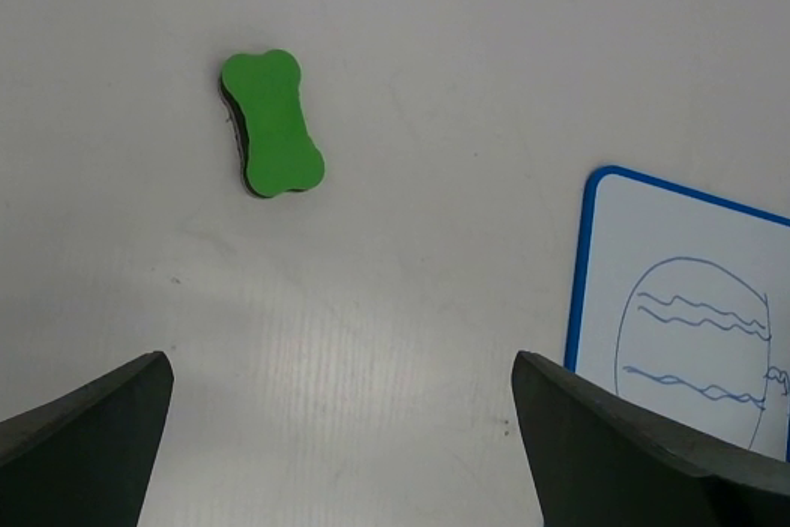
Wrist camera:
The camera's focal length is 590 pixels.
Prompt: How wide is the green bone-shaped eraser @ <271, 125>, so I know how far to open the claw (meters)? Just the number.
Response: 0.037

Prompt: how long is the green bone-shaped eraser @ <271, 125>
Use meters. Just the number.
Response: 0.071

